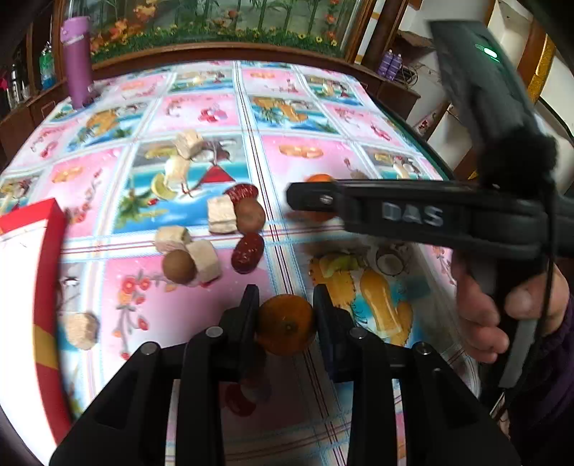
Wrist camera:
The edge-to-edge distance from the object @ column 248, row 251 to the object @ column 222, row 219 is 1.0 centimeters.
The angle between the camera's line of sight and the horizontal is 53 deg.
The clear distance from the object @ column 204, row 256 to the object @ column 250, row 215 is 2.6 centimeters.
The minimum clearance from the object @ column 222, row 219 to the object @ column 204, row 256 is 1.7 centimeters.
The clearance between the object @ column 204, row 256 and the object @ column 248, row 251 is 1.0 centimeters.
